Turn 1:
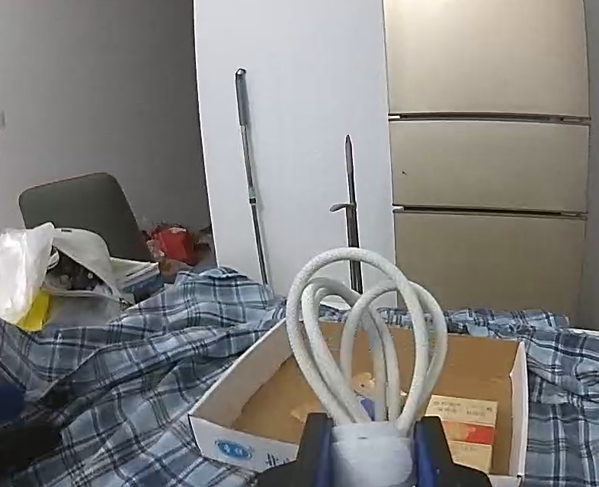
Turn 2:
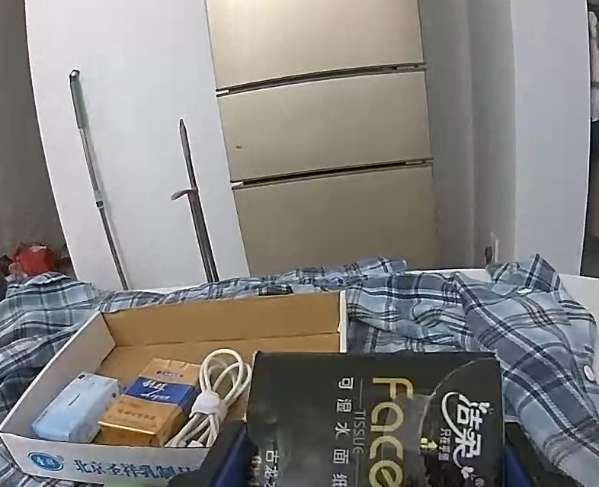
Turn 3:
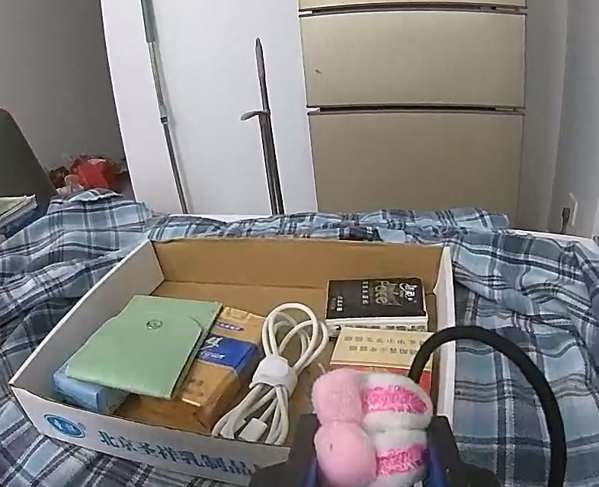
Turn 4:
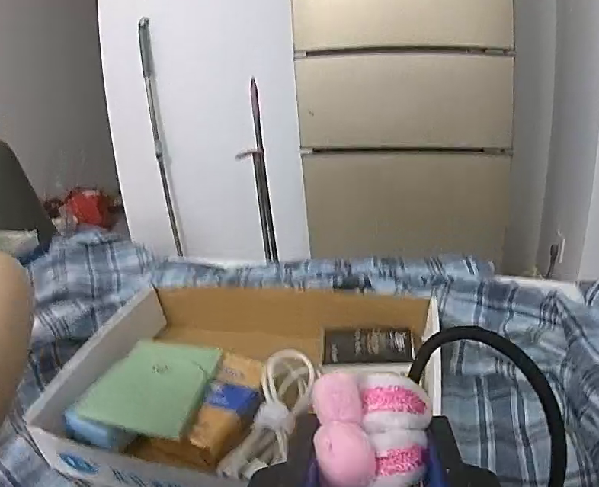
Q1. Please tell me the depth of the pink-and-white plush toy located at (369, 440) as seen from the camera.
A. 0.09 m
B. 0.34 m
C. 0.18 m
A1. A

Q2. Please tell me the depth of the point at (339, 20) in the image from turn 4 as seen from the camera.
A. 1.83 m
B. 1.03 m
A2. B

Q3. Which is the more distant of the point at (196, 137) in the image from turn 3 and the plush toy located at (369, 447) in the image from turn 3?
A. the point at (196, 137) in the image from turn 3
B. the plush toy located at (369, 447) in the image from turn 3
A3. A

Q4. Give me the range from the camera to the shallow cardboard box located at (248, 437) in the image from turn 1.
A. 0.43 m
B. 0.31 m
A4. B

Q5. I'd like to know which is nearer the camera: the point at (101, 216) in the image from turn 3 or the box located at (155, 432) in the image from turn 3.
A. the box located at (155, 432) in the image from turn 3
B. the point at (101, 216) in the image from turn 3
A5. A

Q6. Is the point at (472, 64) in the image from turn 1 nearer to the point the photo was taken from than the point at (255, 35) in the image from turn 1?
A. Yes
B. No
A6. A

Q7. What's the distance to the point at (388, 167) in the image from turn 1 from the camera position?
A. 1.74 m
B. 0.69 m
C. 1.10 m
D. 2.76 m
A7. A

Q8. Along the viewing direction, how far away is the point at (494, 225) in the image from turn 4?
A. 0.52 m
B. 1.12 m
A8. B

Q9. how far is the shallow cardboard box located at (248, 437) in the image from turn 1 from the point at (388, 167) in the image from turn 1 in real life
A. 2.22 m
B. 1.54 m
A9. B

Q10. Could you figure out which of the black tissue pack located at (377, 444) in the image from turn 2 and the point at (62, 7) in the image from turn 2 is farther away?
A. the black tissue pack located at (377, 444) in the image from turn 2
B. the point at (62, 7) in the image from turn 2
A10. B

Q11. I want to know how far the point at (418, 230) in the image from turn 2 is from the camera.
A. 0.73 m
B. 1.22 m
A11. B

